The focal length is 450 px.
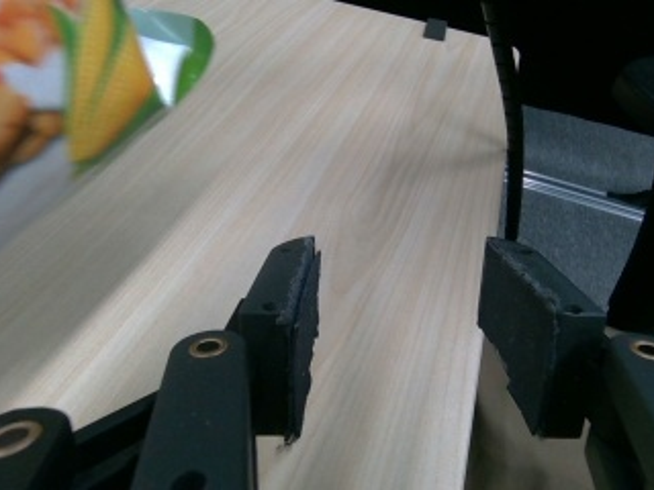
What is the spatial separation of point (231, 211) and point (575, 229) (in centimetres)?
119.6

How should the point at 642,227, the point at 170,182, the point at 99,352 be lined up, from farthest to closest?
the point at 642,227
the point at 170,182
the point at 99,352

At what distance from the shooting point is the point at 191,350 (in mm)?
71

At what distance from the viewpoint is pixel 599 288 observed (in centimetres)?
104.3

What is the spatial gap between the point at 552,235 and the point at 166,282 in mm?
1175

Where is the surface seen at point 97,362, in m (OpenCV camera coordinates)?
(-0.089, 0.046, 0.180)

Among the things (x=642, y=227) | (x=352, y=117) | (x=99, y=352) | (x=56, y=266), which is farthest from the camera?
(x=642, y=227)

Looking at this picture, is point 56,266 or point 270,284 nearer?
point 270,284

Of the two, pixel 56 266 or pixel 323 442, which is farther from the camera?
pixel 56 266

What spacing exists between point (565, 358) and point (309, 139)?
23.7cm

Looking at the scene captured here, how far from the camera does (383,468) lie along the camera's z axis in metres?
0.156

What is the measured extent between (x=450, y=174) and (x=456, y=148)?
0.031 metres

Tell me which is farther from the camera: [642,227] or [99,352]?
[642,227]

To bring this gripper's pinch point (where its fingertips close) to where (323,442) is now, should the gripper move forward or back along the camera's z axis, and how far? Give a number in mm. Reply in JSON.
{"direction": "forward", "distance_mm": 50}

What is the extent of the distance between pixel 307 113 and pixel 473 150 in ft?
0.384

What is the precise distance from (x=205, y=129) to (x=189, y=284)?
0.124m

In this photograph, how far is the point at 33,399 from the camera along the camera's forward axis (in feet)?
0.555

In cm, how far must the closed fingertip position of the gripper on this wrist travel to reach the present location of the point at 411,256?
11.6

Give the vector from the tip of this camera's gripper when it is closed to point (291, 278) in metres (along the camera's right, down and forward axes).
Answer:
(-0.025, -0.001, -0.025)

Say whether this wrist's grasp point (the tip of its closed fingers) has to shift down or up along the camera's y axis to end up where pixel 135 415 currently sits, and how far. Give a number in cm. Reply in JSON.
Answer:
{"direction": "down", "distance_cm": 1.8}

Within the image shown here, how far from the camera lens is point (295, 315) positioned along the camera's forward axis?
79mm

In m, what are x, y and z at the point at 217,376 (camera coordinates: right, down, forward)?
(-0.015, 0.019, 0.064)

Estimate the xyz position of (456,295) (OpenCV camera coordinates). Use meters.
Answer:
(0.063, 0.024, 0.211)

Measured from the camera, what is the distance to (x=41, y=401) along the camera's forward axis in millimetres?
169

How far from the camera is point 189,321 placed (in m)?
0.194

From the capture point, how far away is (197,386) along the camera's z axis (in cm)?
6.2

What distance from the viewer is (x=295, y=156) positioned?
0.277 metres
